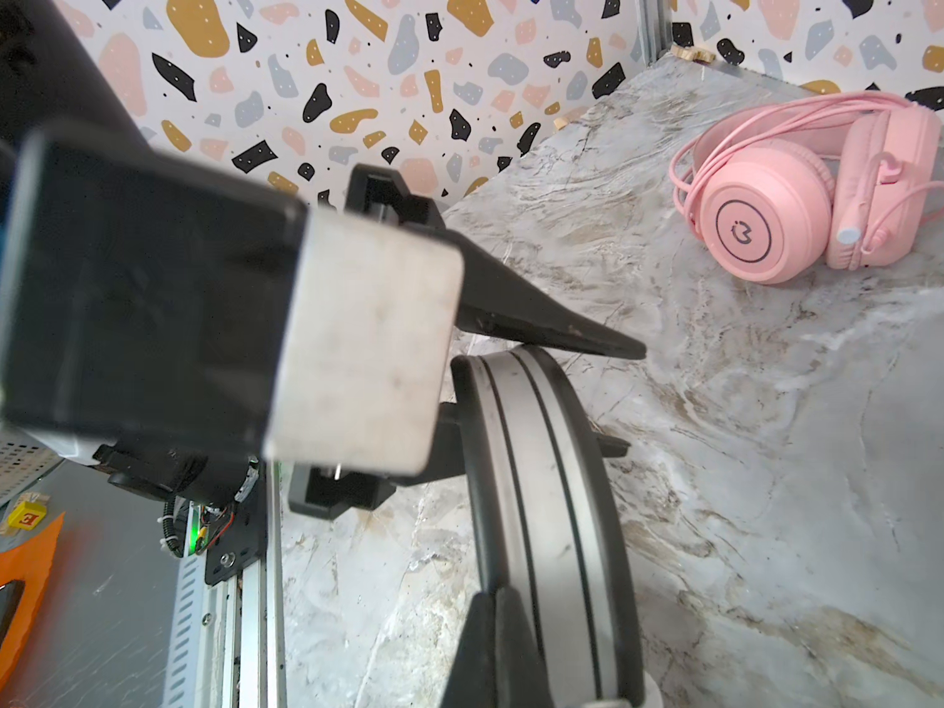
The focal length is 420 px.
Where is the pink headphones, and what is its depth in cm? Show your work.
Location: (761, 191)
Edges: (799, 101), (824, 251)
Span in pixels = √((824 − 799)² + (251 − 101)²) = 152 px
Physical span ≈ 11.9 cm
Depth = focal length × physical span / span in pixels = 420 × 11.9 / 152 = 32.9 cm
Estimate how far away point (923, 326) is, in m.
0.300
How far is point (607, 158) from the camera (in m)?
0.540
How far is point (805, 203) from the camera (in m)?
0.291
